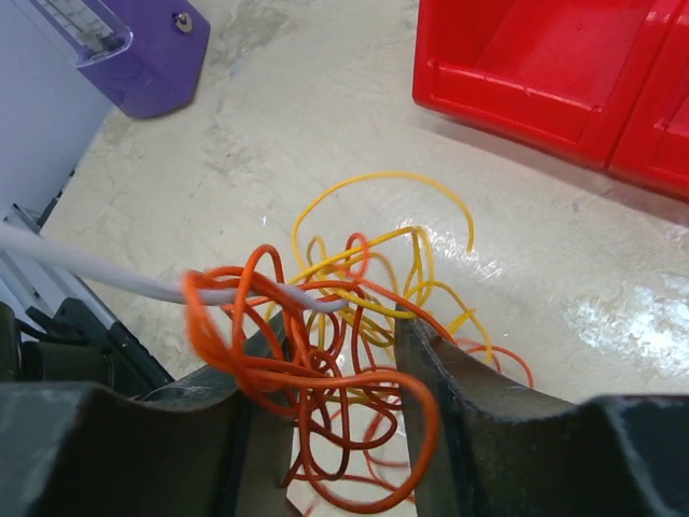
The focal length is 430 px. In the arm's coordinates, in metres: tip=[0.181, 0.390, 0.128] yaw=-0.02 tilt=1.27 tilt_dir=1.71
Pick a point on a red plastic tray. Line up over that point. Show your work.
Red plastic tray: pixel (549, 74)
Where the gripper would land: (442, 357)
Error right in the picture: about 0.083 m
Error up in the picture: about 0.165 m
Picture right, in the arm's axes = (cos(yaw), sin(yaw)) = (cos(-0.02), sin(-0.02)) = (1.000, -0.020)
Picture up, in the arm's axes = (-sin(yaw), cos(yaw)) = (0.020, 1.000)
Move = error right * picture right + error up * picture up = 0.083 * (1.000, -0.020) + 0.165 * (0.020, 1.000) = (0.086, 0.163) m
New position = tip + move = (0.181, 0.390) + (0.086, 0.163) = (0.267, 0.553) m
Length of the move = sqrt(0.086^2 + 0.163^2) = 0.184 m
Already lined up (within 0.02 m)? 0.184 >= 0.02, so no
